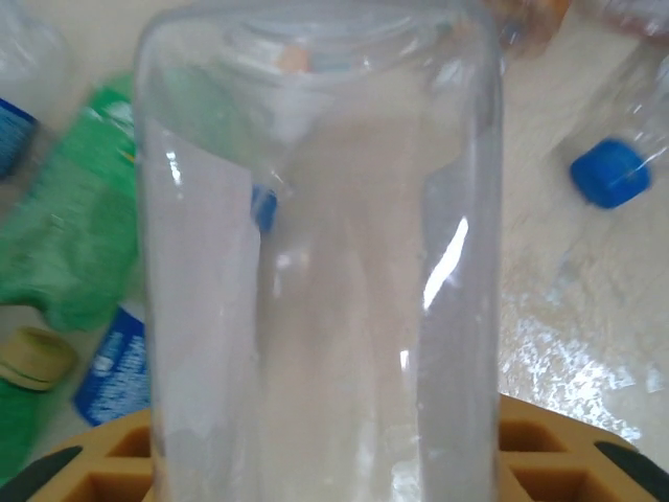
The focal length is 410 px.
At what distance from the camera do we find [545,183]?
0.213m

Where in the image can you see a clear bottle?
(314, 261)

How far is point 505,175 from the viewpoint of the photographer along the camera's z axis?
215 millimetres

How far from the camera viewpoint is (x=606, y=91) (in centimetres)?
21.9

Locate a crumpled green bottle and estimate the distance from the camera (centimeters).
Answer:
[74,241], 16.6 centimeters

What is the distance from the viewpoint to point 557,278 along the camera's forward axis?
0.675 feet

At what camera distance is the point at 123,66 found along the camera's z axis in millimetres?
237

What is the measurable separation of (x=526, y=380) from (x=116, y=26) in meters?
0.302

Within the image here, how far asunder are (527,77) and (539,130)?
31 mm

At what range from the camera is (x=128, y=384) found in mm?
150

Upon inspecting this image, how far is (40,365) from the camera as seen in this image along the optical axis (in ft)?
0.618

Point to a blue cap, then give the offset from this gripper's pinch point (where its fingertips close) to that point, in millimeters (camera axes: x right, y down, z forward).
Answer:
(612,174), offset (127, -68, 89)

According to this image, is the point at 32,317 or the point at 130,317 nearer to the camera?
the point at 130,317

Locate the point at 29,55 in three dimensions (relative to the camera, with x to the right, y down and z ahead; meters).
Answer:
(-0.148, -0.095, 0.198)

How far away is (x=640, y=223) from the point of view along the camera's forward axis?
20.8cm

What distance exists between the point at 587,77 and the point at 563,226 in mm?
85

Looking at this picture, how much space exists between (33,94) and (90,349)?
0.440ft

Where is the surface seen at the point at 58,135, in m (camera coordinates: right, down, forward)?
(-0.157, -0.065, 0.232)

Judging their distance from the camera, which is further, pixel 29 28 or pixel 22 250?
pixel 29 28
